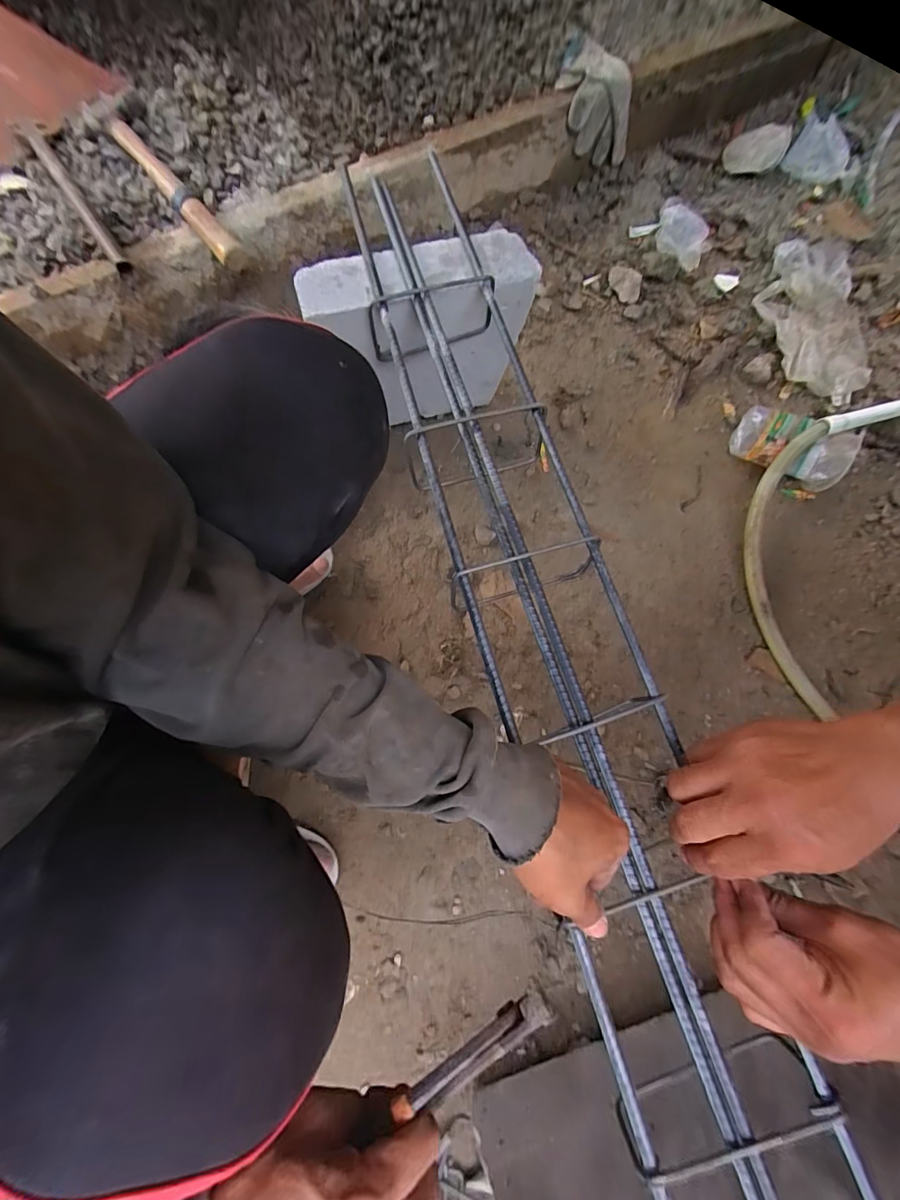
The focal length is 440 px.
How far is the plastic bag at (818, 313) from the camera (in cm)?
72.7
